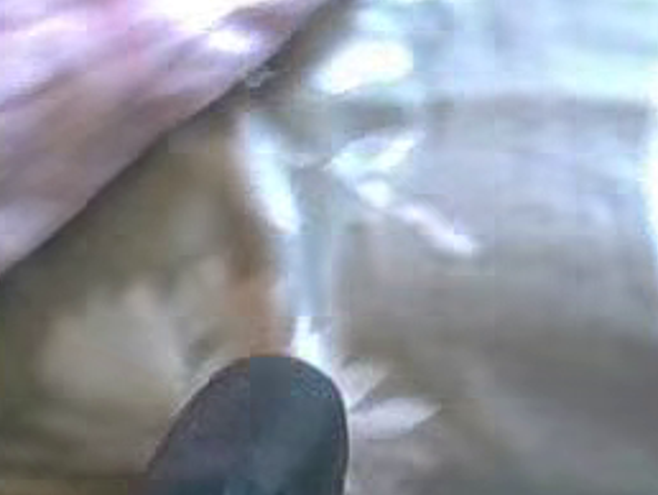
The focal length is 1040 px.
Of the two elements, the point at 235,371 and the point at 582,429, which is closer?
the point at 235,371

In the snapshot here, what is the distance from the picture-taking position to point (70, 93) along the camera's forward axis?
9.09 inches

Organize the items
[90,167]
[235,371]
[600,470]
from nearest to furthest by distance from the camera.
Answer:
1. [235,371]
2. [90,167]
3. [600,470]

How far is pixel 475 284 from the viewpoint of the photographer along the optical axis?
0.831 ft

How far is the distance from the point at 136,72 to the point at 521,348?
110 millimetres

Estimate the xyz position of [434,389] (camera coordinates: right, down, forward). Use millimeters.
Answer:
(27, 37, 266)

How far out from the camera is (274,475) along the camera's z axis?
2.97 inches

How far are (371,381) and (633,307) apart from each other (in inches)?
2.74

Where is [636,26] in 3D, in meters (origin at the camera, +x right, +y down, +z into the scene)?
(0.076, -0.055, 0.254)

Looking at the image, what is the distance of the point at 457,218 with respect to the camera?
25.2cm

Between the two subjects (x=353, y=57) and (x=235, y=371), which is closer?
(x=235, y=371)

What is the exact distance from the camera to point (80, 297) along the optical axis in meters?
0.264

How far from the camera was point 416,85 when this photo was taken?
0.253m

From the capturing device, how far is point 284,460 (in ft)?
0.257

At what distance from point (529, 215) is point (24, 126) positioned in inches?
4.48

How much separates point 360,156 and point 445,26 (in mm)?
38

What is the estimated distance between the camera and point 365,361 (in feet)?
0.864

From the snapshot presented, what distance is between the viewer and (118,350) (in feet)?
0.893

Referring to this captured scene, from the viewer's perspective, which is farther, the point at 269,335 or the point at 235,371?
the point at 269,335

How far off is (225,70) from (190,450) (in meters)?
0.166

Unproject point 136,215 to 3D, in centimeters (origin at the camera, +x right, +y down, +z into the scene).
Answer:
(-4.5, -0.7, 25.5)

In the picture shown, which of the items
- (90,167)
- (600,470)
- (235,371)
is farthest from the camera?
(600,470)
